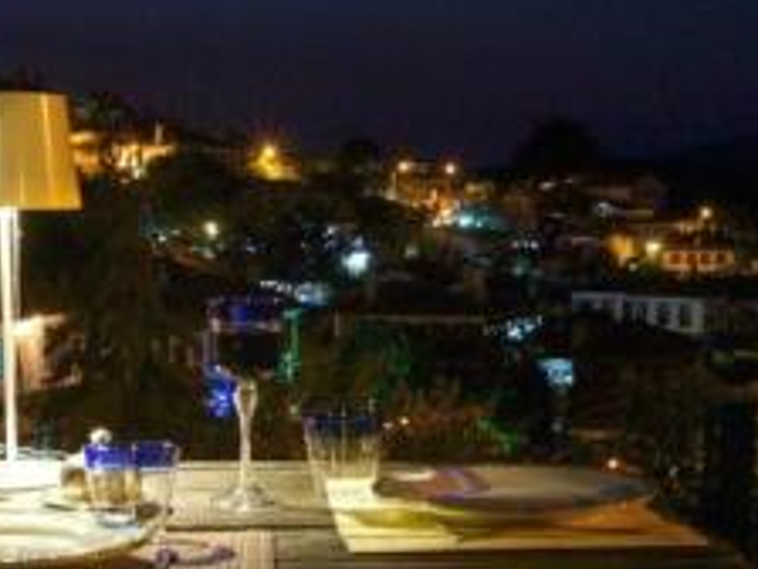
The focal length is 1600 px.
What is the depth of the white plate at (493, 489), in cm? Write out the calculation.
Endpoints: (373, 489), (647, 490)
True size ≈ 33.9 cm
Apparent size = √((647 - 373)² + (490 - 489)²) = 274 px
Distance from the camera = focal length × true size / apparent size = 1600 × 33.9 / 274 = 198.0 cm
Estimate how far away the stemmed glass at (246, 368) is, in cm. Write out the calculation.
Endpoints: (251, 291), (236, 513)
True size ≈ 28.5 cm
Apparent size = √((251 - 236)² + (513 - 291)²) = 223 px
Distance from the camera = focal length × true size / apparent size = 1600 × 28.5 / 223 = 204.5 cm
